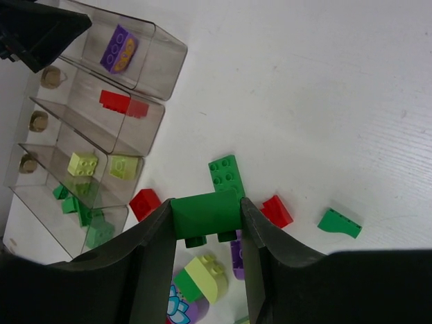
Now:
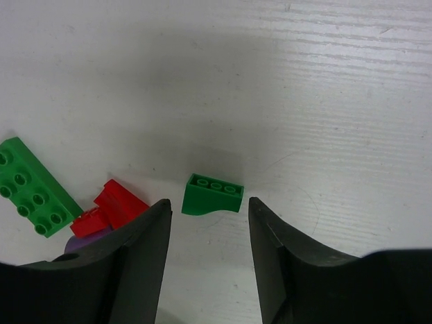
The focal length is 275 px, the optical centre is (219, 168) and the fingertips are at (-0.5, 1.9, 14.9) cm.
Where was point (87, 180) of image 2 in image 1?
[262, 191]
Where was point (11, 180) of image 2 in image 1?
[222, 176]
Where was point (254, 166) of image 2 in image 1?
[374, 215]
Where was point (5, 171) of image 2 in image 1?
[221, 170]
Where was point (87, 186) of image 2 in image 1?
[260, 194]
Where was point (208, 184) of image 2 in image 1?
[340, 216]
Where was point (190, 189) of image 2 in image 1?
[328, 214]
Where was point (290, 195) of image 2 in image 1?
[395, 244]
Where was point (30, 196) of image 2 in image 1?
[226, 188]
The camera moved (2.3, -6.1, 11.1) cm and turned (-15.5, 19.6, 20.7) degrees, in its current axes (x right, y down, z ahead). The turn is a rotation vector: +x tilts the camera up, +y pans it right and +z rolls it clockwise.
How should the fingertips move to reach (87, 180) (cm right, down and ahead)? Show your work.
Match in image 1: (262, 191)
Lens distortion: small
With the camera's turn undone = (262, 191) rotated by (15.5, -19.6, -20.7) degrees = (160, 117)
Shift in x = 160 - 87 = 73 px
Pixels from centre = 160 - 219 = -59 px
Depth = (focal length * move right - pixels from centre * move ahead) / shift = (275 * 2.3 - (-59) * 11.1) / 73 = (632.5 - (-654.9)) / 73 = 1287.4 / 73 = 17.6 cm
Right of the camera = (x - centre x) * depth / focal length = (87 - 219) * 17.6 / 275 = -8.4 cm
Down from the camera = (y - centre y) * depth / focal length = (180 - 168) * 17.6 / 275 = 0.8 cm
From the fingertips = (right, down, depth) - fingertips = (-8.4, 0.8, 17.6) - (-0.5, 1.9, 14.9) = (-7.9, -1.1, 2.7) cm
Between the fingers? no
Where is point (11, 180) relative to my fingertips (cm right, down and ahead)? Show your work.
Match in image 1: (222, 176)
Lens distortion: small
With the camera's turn undone = (222, 176) rotated by (15.5, -19.6, -20.7) degrees = (113, 116)
Shift in x = 113 - 11 = 102 px
Pixels from centre = 113 - 219 = -106 px
Depth = (focal length * move right - pixels from centre * move ahead) / shift = (275 * 2.3 - (-106) * 11.1) / 102 = (632.5 - (-1176.6)) / 102 = 1809.1 / 102 = 17.7 cm
Right of the camera ≈ -13.6 cm
Down from the camera ≈ 0.8 cm
From the fingertips = (right, down, depth) - fingertips = (-13.6, 0.8, 17.7) - (-0.5, 1.9, 14.9) = (-13.1, -1.1, 2.8) cm
Between the fingers? no
